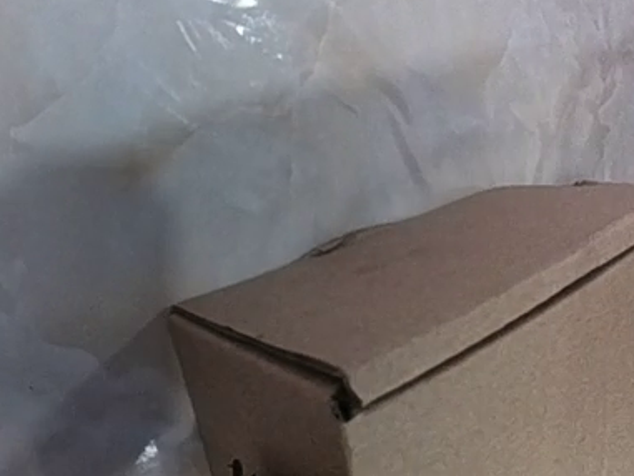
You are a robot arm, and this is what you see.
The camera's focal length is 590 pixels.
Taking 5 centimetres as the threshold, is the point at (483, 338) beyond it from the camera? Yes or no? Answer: yes
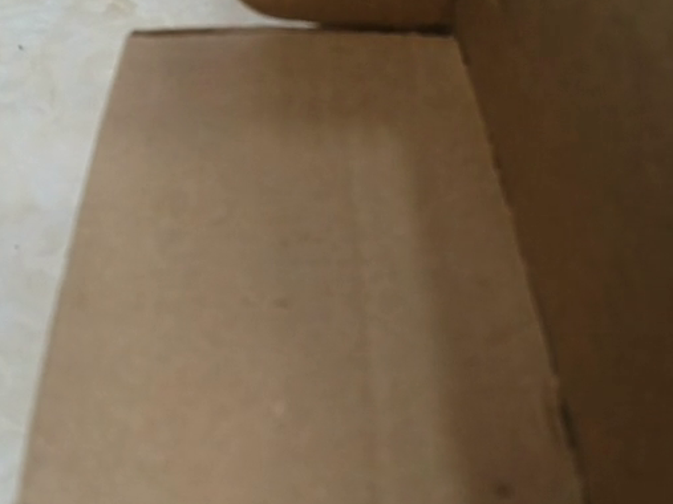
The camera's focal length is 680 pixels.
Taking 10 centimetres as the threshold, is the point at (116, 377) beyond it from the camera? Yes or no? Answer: no
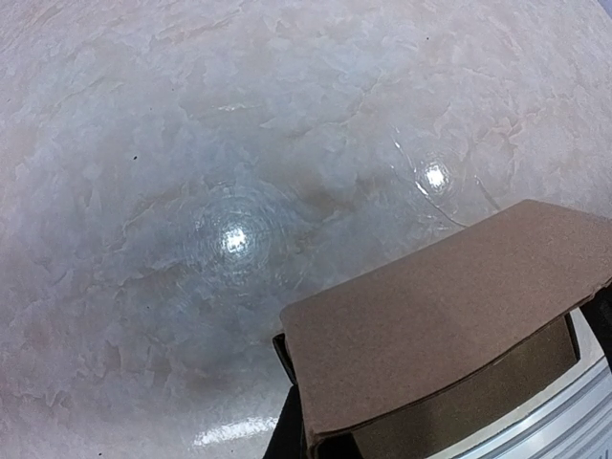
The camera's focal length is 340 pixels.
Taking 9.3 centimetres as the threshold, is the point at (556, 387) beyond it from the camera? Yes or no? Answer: yes
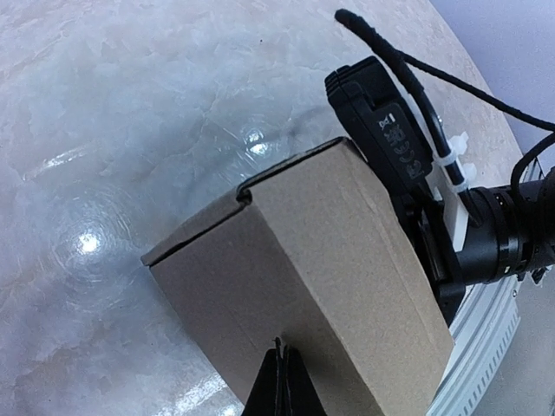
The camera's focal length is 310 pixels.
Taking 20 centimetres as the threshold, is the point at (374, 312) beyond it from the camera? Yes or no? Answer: no
